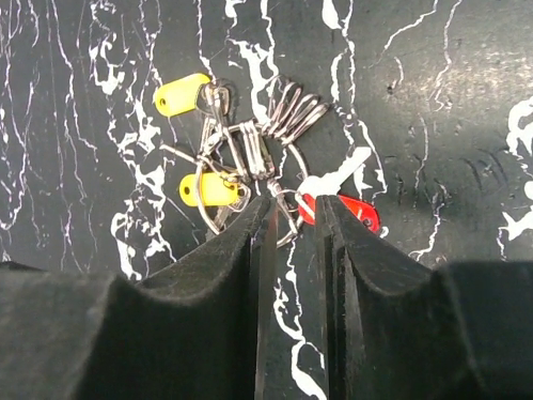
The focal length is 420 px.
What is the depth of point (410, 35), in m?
0.232
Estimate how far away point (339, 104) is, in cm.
25.0
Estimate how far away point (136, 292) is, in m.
0.038
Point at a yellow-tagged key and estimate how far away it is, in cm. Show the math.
Position in the image: (177, 95)
Endpoints: (178, 79), (189, 110)
Size in the image = sqrt((189 - 178)**2 + (110 - 79)**2) = 33 px
True size ~ 2.3 cm
Distance from the camera = focal length * true size / size in the image = 420 * 2.3 / 33 = 29.3 cm
